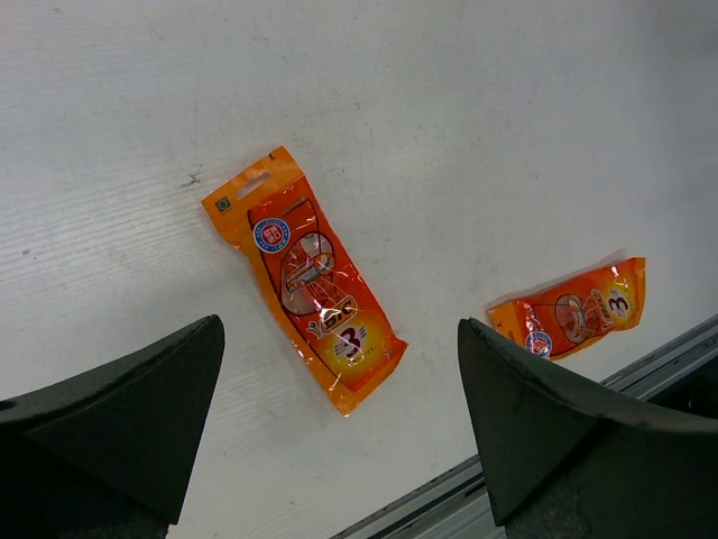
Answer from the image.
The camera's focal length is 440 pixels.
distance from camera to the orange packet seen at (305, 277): 12.2 inches
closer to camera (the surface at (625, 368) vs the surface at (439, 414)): the surface at (439, 414)
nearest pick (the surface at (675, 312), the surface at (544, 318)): the surface at (544, 318)
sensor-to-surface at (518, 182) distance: 15.8 inches
